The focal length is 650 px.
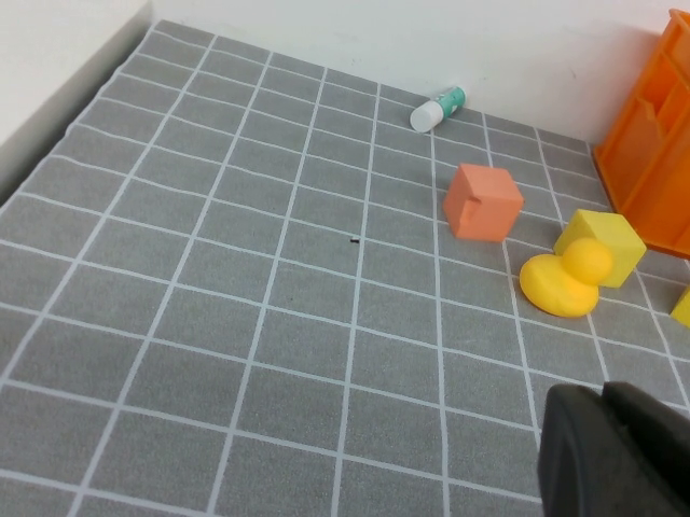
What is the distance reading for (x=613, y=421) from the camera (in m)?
0.093

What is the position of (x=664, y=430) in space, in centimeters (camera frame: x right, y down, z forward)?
(4.5, 2.3, 9.1)

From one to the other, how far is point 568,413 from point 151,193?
1.157ft

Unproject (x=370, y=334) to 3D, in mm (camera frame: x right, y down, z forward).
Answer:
(16, 37, 360)

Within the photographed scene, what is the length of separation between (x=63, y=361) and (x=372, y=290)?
173 millimetres

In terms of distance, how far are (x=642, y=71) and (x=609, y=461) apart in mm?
579

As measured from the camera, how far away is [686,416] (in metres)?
0.371

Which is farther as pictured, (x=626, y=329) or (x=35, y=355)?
(x=626, y=329)

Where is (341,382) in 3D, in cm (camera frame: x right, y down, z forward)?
(0.0, 5.9, 32.9)

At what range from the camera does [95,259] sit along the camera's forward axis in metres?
0.354

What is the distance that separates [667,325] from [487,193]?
5.77 inches

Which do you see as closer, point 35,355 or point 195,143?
point 35,355

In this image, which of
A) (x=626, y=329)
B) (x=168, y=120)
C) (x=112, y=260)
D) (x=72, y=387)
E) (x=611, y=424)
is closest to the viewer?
(x=611, y=424)

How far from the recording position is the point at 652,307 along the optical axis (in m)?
0.444

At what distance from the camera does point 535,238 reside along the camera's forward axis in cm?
47.5

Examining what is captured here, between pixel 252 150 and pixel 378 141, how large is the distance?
0.111 meters

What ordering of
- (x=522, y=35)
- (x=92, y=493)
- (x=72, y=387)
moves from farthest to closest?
(x=522, y=35), (x=72, y=387), (x=92, y=493)

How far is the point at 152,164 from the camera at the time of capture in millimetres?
431

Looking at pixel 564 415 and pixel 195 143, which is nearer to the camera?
pixel 564 415

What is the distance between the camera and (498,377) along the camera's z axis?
358mm

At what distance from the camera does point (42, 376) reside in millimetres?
292

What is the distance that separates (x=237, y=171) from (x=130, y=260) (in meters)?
0.117

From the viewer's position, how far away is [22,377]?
28.9 centimetres
